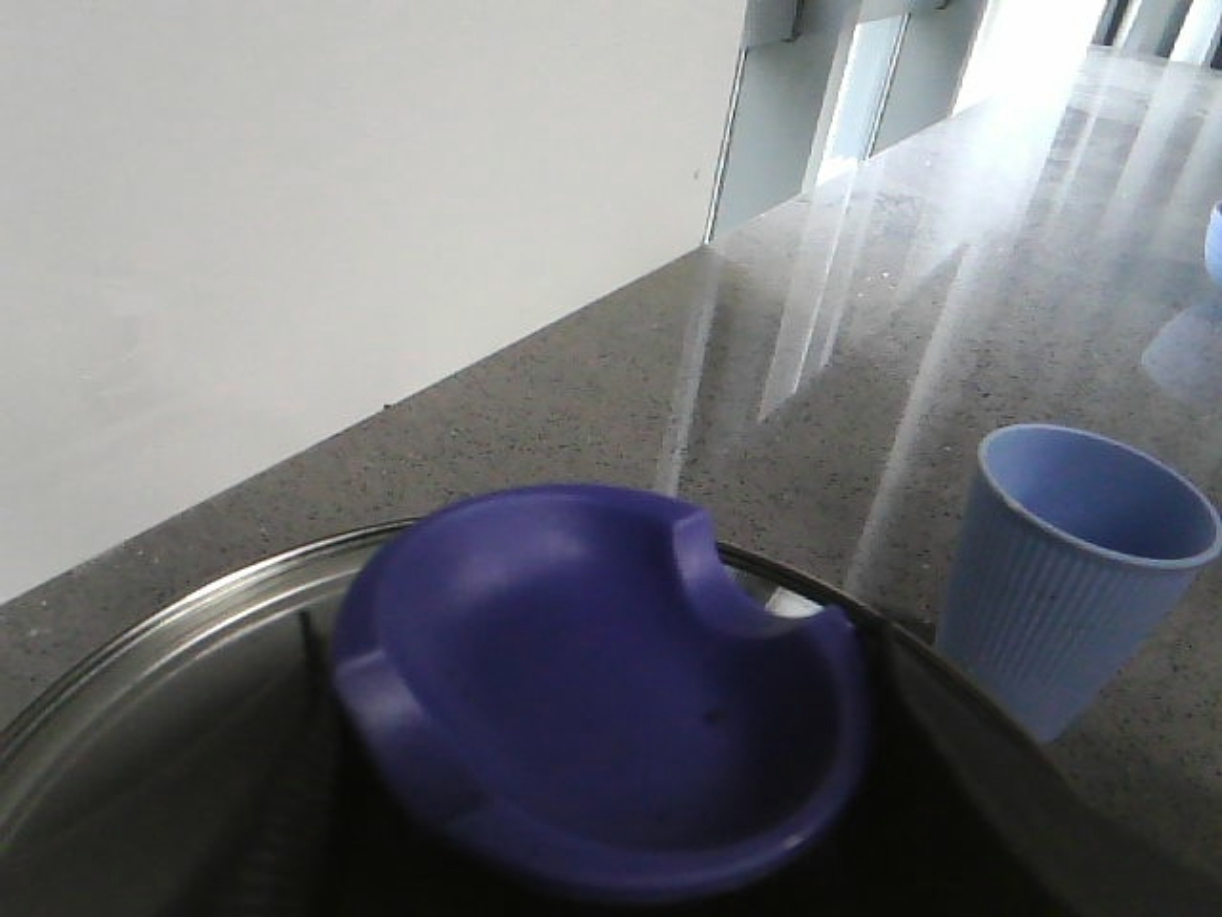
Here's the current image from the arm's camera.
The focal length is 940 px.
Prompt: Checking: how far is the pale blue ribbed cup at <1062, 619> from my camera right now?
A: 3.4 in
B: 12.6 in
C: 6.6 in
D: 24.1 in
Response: B

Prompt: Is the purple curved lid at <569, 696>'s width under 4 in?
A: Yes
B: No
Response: A

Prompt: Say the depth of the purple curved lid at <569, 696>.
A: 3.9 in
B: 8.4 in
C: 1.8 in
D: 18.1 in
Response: A

